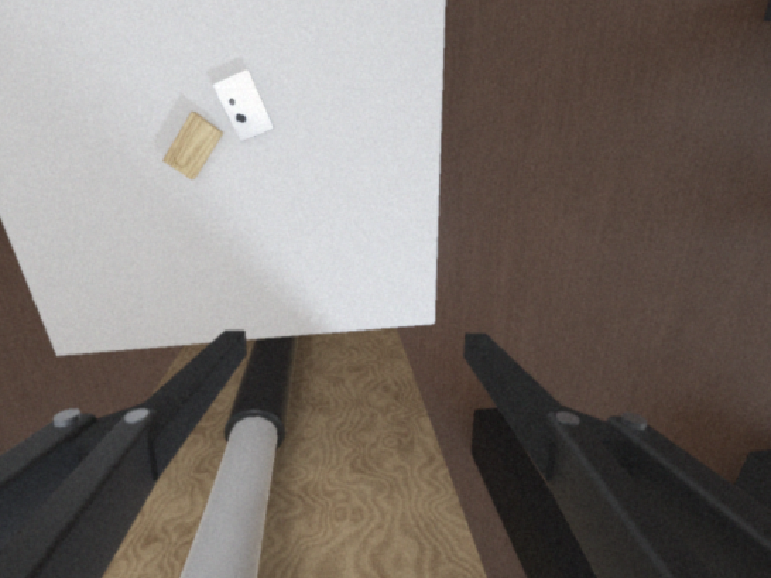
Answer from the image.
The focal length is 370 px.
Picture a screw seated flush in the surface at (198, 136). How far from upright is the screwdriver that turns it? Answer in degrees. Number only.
0
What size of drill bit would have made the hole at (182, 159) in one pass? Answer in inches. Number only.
0.7
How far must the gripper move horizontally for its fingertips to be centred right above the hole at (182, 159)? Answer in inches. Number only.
6.8
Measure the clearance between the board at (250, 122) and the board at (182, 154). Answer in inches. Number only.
0.6
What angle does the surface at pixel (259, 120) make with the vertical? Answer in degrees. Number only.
89
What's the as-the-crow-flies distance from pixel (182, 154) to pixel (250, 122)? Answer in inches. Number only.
3.3
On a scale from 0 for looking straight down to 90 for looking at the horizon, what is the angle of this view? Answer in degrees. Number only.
25
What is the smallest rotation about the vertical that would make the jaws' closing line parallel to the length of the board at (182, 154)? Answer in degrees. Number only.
53
